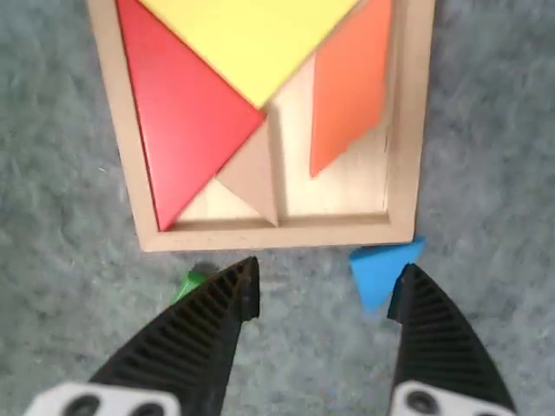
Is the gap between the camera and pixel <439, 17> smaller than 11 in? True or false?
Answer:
true
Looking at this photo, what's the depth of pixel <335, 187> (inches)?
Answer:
approximately 7 in
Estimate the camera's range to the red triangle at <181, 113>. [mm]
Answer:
approximately 158 mm
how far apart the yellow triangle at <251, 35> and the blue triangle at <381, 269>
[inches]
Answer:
approximately 5 in
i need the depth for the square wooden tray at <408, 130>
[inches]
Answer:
approximately 6 in
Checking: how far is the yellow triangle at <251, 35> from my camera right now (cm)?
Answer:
approximately 15 cm
